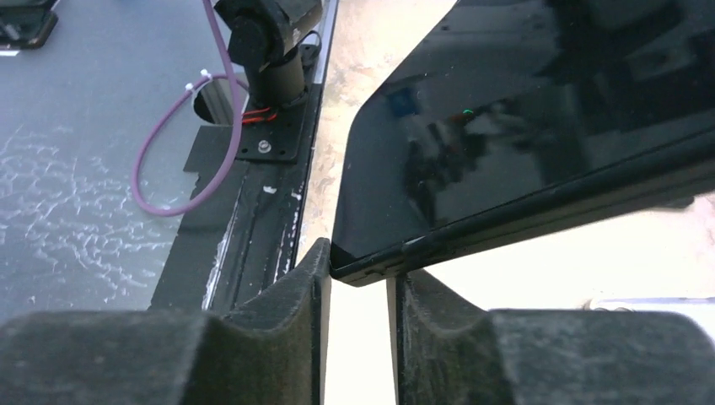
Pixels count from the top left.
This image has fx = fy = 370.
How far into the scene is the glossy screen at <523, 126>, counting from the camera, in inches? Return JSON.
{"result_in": 3.2}
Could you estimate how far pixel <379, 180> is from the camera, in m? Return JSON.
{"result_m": 0.129}
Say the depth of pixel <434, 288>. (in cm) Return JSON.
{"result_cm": 9.3}
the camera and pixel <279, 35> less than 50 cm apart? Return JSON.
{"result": true}
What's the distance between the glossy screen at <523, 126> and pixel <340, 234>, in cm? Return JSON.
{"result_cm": 7.8}
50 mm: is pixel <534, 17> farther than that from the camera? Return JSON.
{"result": true}
